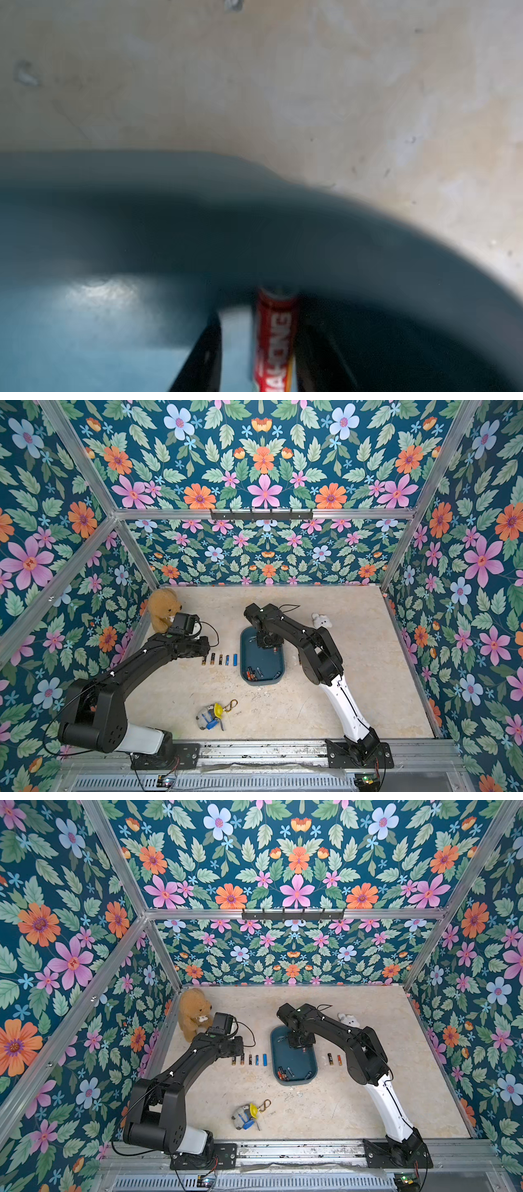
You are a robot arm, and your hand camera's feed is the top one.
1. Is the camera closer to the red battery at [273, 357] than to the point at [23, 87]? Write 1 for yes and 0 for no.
0
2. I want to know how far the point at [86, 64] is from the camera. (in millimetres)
around 66 mm
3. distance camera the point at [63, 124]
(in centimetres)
around 7 cm
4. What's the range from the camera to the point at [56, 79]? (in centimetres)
around 7 cm
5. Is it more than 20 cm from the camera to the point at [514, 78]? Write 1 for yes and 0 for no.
0
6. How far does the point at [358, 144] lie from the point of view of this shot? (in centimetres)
around 9 cm
